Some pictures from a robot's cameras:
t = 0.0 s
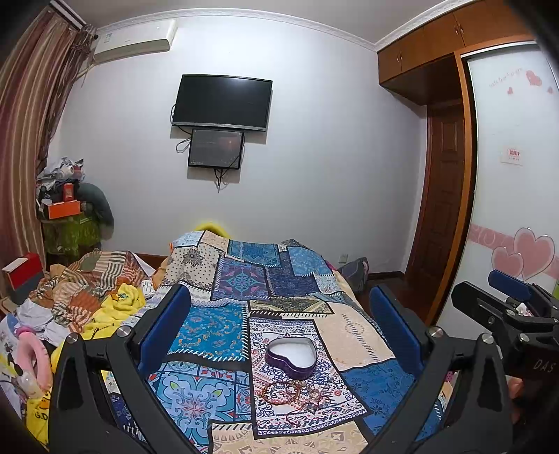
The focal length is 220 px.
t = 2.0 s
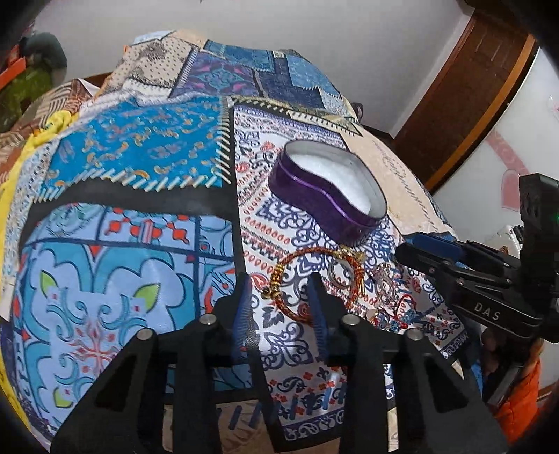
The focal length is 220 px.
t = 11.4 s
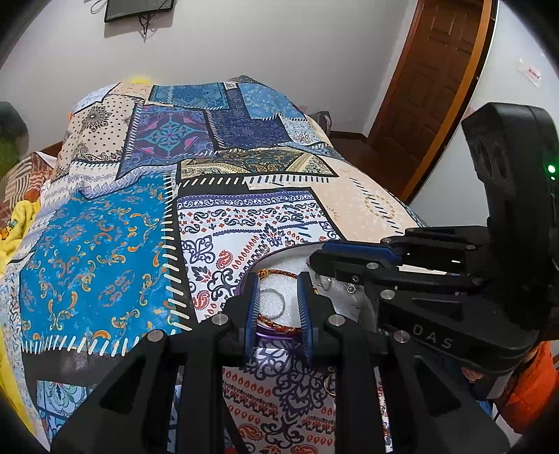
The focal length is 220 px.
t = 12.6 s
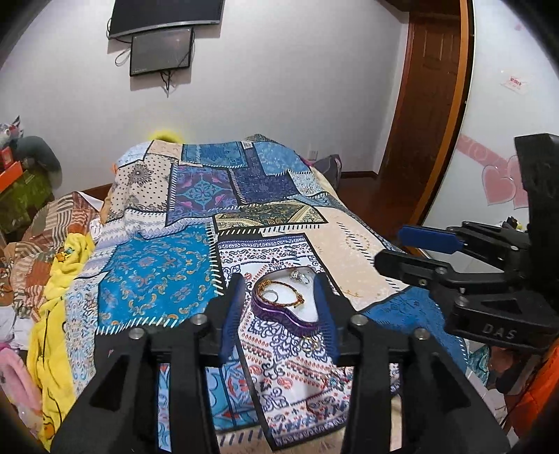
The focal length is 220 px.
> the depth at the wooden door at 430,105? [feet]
4
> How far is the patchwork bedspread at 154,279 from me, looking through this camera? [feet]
1
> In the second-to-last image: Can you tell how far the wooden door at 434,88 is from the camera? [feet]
4
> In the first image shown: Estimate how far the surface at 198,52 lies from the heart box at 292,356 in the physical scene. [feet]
7
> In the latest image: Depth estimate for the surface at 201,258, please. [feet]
1
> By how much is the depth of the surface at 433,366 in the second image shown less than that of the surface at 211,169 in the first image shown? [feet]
5
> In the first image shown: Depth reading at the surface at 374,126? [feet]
6
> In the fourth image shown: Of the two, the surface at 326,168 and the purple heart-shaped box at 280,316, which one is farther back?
surface at 326,168
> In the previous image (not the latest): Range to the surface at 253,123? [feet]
2
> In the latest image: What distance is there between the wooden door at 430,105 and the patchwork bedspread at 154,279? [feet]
7
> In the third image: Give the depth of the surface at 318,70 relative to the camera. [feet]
4
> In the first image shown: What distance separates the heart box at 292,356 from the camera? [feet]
1
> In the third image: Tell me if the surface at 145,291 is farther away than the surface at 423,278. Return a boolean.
true
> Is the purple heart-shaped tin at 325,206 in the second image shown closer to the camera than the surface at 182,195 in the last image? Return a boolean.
true
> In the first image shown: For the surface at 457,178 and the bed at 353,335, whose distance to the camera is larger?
surface at 457,178
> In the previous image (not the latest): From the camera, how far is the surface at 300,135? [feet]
2
